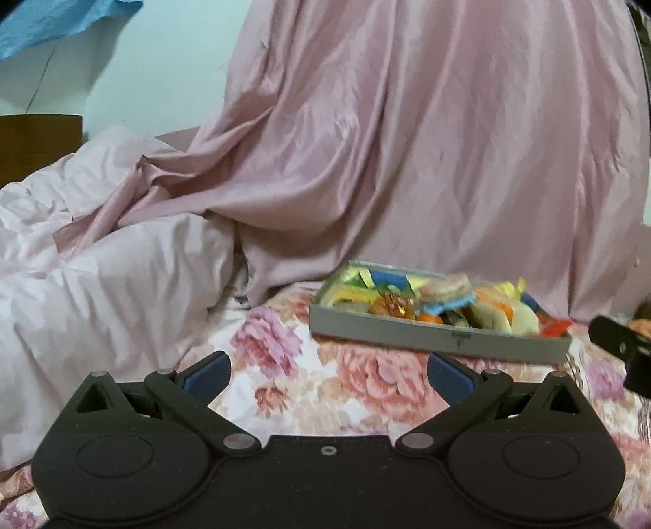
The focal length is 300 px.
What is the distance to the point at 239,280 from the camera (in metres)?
0.518

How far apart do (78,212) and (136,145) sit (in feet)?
0.887

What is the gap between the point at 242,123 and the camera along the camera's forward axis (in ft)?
1.623

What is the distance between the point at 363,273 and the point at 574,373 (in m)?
0.414

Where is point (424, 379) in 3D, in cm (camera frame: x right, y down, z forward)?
(11.9, 12.3, 35.1)

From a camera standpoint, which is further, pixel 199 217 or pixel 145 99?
pixel 145 99

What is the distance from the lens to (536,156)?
1.620 ft

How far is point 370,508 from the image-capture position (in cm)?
4.1

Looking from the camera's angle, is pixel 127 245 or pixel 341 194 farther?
pixel 341 194

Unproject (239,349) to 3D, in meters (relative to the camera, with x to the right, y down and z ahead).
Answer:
(-0.122, 0.094, 0.395)

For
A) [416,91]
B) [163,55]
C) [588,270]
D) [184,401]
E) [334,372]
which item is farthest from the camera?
[163,55]

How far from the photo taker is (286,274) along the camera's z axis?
1.720ft

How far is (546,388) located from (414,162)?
63.4 centimetres

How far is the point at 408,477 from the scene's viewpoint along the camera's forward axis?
4.8cm

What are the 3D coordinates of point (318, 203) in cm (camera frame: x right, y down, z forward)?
(-1.7, -12.6, 48.8)

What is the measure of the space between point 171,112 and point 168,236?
2.308ft

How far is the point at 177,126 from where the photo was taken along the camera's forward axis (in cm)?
77.2

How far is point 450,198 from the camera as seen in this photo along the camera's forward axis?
60.0 centimetres

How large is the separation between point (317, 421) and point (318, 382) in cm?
6.1

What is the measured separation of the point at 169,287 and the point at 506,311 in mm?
407

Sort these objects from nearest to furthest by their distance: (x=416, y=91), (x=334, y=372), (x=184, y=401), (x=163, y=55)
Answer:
(x=184, y=401) < (x=334, y=372) < (x=416, y=91) < (x=163, y=55)

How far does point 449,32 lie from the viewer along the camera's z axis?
50.2 cm

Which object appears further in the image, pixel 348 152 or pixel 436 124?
pixel 436 124
